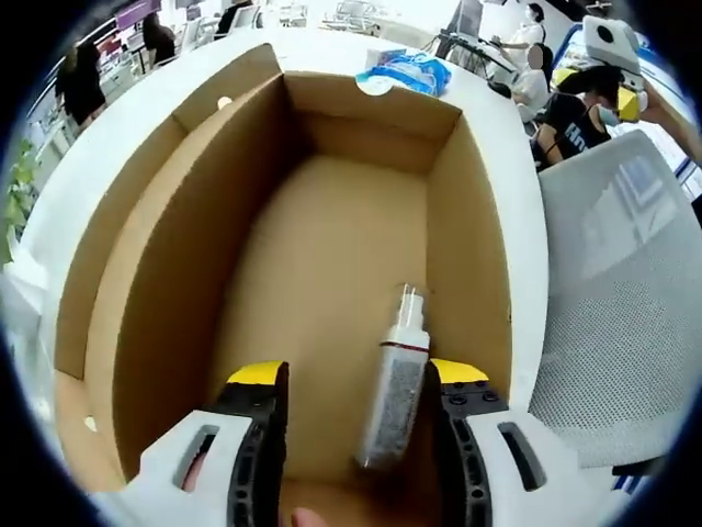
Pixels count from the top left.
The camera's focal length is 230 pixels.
**Question:** which one closer to camera, the white round table @ <524, 209> or the spot at pixel <289, 256>? Tell me briefly.
**Answer:** I'd say the spot at pixel <289, 256>.

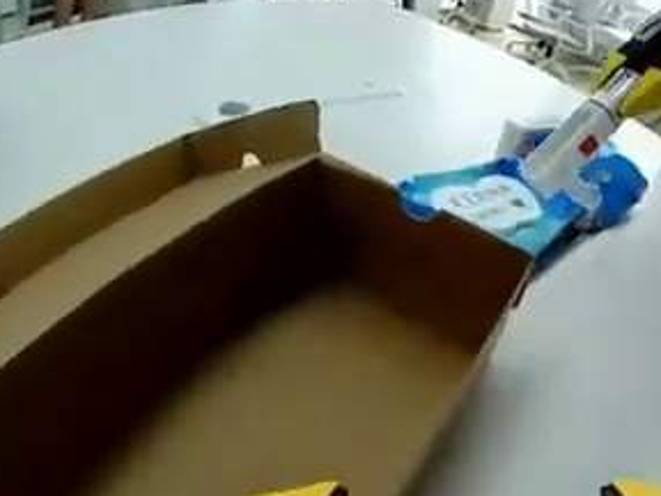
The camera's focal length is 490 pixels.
**Question:** which one closer to camera, the brown cardboard shoe box @ <187, 350> or the white table @ <623, 350>? Tell me briefly.
**Answer:** I'd say the brown cardboard shoe box.

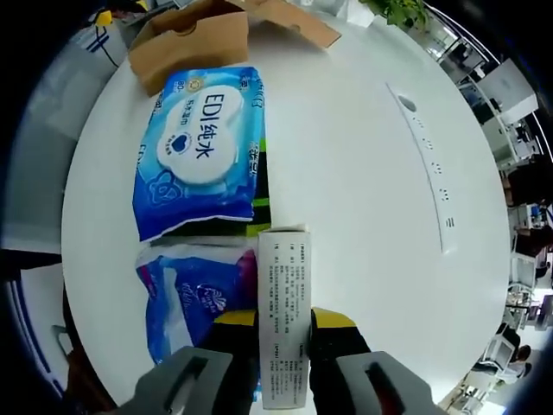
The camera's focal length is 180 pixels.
**Question:** which one closer to camera, the small white carton @ <283, 320> or the spot at pixel <133, 198>? Tell me briefly.
**Answer:** I'd say the small white carton @ <283, 320>.

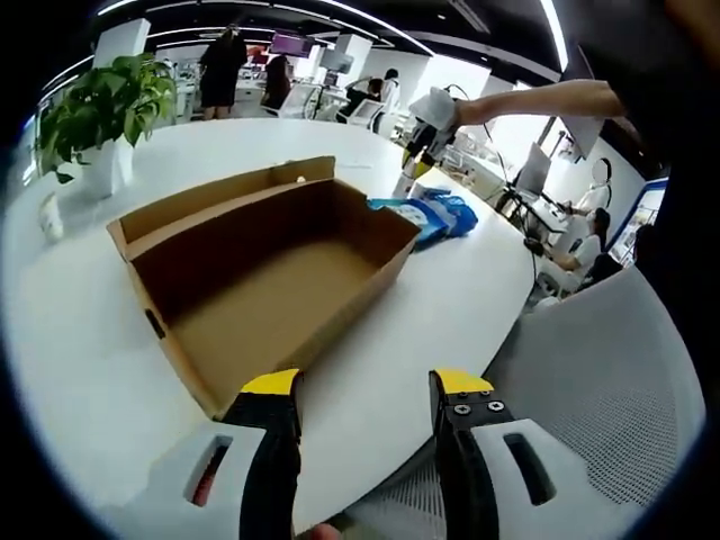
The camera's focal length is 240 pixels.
**Question:** which one closer to camera, the spot at pixel <201, 122> or the brown cardboard shoe box @ <270, 281>? Tell me briefly.
**Answer:** I'd say the brown cardboard shoe box @ <270, 281>.

